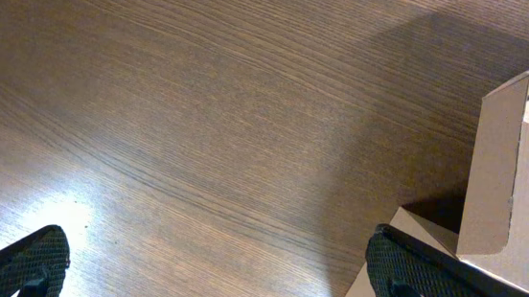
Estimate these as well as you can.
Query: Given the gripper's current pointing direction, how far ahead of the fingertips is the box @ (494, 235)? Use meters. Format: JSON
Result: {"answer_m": 0.07}
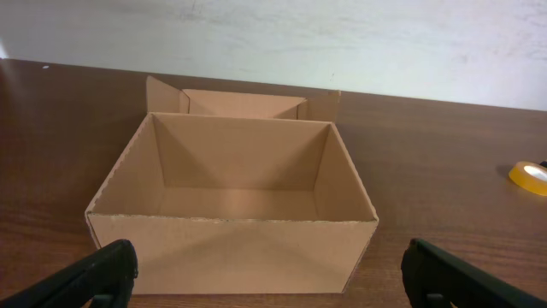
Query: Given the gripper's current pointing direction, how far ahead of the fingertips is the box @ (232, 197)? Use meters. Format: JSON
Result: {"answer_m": 0.20}
